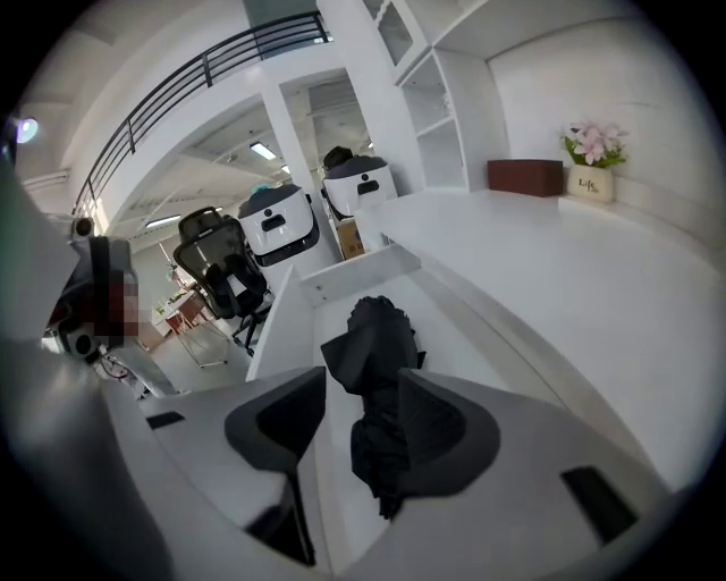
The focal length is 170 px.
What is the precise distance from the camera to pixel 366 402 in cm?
15.5

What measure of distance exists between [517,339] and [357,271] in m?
0.318

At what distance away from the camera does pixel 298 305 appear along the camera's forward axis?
0.317 meters

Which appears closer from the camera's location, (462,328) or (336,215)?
(462,328)

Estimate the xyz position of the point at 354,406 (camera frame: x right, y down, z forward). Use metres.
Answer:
(-0.010, 0.153, 0.189)

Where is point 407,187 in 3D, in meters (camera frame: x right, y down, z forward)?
(0.396, -0.849, 1.342)

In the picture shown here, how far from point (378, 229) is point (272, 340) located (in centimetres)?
32.2

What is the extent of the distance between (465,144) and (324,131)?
471.7cm

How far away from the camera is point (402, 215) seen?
1.350 feet

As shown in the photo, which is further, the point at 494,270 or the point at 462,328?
the point at 462,328

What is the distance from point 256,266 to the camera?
1.328 metres

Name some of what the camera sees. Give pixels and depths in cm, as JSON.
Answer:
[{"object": "umbrella", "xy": [380, 386], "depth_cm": 15.7}]

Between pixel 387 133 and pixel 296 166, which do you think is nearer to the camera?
pixel 387 133

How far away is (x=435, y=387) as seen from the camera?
0.250 feet

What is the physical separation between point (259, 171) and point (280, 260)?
4674 mm

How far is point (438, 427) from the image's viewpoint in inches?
2.53

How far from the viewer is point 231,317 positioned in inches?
45.88

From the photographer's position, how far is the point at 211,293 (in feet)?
3.393
